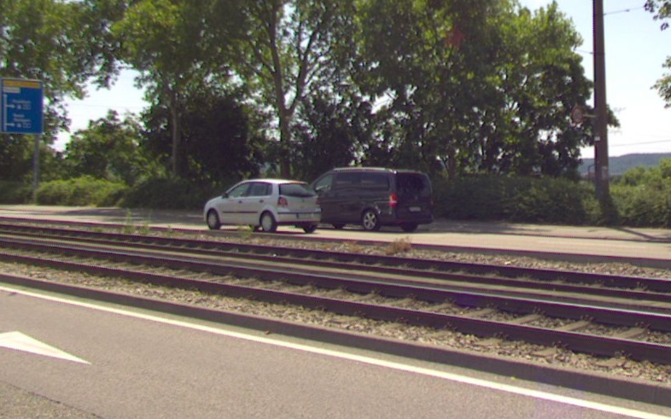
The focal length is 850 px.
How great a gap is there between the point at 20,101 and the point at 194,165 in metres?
12.9

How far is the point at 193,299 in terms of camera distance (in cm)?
1142

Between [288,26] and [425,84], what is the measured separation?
1414 centimetres

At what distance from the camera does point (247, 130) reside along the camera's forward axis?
152 feet

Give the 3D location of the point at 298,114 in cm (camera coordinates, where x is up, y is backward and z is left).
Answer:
(425, -3951, 163)

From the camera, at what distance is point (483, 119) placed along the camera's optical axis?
33.7 meters

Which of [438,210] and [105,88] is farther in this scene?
[105,88]

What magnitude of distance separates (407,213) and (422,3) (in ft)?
47.5

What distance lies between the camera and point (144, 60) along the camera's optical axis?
41.8m

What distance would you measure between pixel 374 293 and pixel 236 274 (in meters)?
3.21

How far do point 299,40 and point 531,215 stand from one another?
19.2m

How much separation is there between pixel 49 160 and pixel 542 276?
65885 mm

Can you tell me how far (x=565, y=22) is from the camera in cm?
3195

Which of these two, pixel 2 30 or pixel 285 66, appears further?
pixel 2 30

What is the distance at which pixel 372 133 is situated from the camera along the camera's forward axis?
138 ft

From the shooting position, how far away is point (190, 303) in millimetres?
10907

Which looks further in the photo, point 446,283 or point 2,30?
point 2,30

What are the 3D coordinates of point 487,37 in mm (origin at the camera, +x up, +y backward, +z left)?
(6937, -34513, -6316)

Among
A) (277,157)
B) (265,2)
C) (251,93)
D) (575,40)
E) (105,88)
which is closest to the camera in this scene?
(575,40)

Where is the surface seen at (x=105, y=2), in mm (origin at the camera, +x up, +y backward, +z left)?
(10937, -47765, 12319)

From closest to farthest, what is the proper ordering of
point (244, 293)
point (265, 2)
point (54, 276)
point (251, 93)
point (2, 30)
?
point (244, 293) < point (54, 276) < point (265, 2) < point (251, 93) < point (2, 30)

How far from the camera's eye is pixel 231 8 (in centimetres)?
3507

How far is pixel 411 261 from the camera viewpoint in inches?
626
